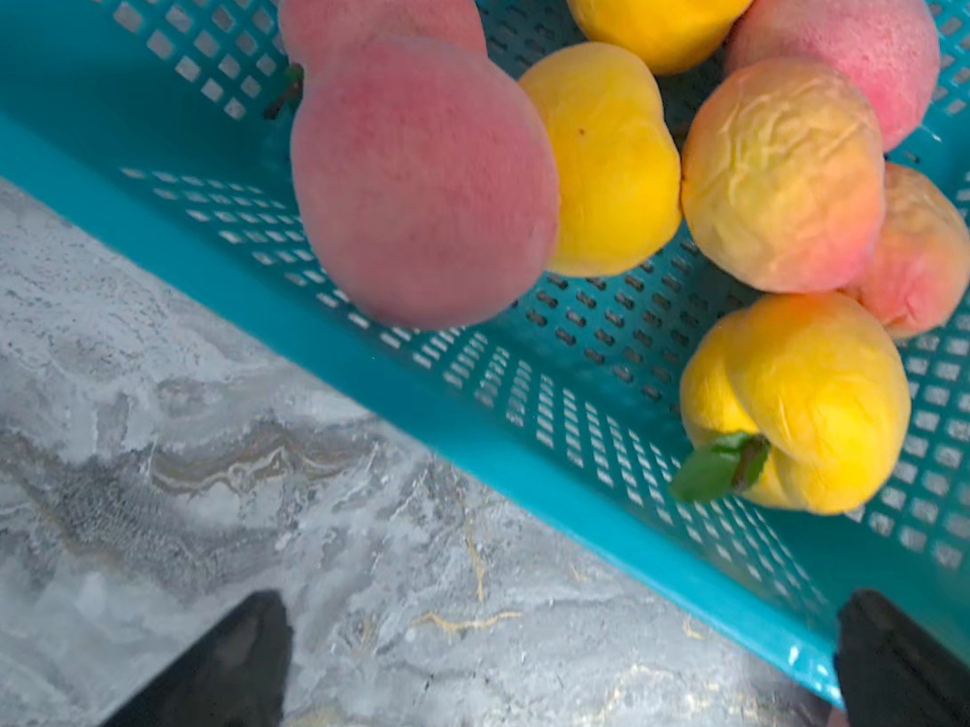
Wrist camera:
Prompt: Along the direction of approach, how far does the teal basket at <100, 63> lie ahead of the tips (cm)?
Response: 13.0 cm from the fingertips.

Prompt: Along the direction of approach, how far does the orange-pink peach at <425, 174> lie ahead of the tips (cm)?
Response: 7.5 cm from the fingertips.

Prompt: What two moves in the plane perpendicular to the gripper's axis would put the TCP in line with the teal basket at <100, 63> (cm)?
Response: It's 14.3 cm to the left and 6.4 cm up in the gripper's frame.

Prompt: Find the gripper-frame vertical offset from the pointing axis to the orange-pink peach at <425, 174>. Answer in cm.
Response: The gripper should go 4.8 cm up.

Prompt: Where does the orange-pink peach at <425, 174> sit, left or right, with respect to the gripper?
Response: Left, I think.

